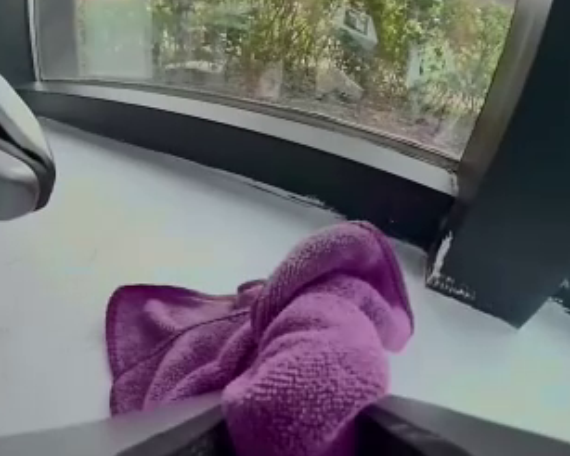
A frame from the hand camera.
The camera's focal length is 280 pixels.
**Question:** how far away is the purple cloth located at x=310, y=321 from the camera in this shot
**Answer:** 3.5 inches, roughly.

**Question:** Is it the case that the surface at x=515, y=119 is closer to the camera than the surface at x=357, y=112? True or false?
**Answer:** True

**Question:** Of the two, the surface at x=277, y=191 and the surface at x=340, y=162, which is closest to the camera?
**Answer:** The closer one is the surface at x=340, y=162.

